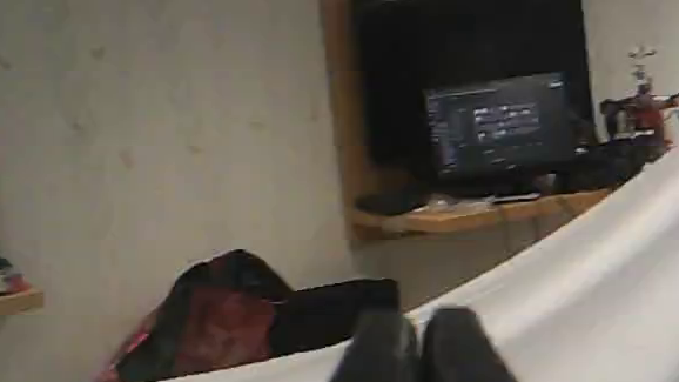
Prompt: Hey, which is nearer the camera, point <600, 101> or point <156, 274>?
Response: point <156, 274>

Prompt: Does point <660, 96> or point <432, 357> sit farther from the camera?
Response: point <660, 96>

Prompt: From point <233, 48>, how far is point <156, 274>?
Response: 0.88 m

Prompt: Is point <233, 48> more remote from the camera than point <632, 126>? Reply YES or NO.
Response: NO

